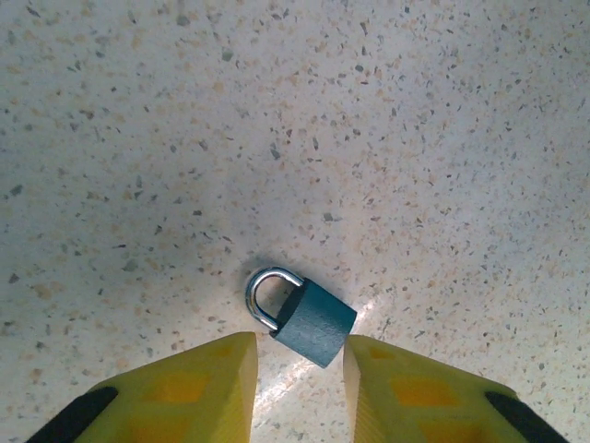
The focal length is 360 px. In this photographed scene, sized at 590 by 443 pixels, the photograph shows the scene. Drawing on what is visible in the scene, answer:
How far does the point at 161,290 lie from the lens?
12.1cm

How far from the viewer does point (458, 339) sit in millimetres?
164

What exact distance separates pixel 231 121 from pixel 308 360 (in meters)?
0.095

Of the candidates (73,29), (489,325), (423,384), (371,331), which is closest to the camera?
(423,384)

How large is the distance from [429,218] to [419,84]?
5.6cm

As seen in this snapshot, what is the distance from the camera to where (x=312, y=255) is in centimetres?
13.8

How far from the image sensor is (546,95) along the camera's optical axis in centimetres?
17.1

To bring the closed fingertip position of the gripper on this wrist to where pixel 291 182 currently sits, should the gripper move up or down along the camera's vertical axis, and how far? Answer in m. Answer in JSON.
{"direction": "up", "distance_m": 0.049}

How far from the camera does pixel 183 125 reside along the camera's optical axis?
0.393ft

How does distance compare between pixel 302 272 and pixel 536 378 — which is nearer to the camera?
pixel 302 272

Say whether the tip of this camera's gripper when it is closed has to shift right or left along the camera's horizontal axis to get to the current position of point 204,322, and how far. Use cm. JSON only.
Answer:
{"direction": "left", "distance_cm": 3.3}

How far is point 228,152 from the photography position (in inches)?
4.93

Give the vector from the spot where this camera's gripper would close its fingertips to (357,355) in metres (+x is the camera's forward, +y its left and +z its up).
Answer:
(-0.016, -0.012, 0.005)

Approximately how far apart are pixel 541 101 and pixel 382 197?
9.9 centimetres

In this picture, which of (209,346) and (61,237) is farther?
(61,237)

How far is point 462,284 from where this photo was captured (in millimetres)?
163

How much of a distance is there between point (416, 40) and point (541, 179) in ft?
0.307

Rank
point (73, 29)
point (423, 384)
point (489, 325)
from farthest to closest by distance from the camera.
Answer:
point (489, 325), point (73, 29), point (423, 384)

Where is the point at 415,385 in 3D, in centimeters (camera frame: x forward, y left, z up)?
(7.1, -2.4, -3.3)

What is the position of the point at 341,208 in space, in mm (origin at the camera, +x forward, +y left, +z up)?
(140, -18, 5)

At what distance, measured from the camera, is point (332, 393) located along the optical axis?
0.475ft

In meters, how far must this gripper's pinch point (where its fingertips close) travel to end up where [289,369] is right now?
0.051

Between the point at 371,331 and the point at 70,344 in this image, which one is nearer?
the point at 70,344

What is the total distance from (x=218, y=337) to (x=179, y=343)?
0.013m

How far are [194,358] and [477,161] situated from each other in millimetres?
146

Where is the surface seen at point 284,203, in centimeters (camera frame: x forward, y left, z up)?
(13.3, 0.4, 0.6)

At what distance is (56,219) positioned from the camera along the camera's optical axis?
0.110 m
